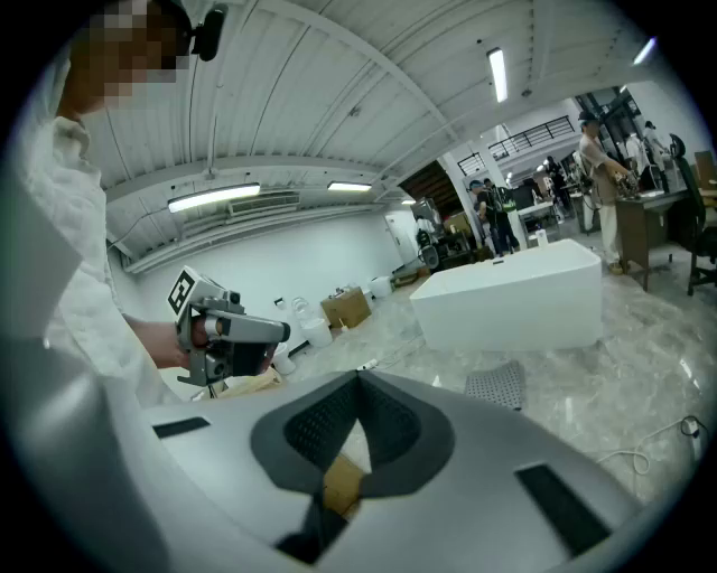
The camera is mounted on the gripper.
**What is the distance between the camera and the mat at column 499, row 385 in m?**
0.76 meters

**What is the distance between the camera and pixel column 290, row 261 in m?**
3.26 meters

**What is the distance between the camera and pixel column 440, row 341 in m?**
1.40 meters

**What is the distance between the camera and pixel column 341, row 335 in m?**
2.91 meters

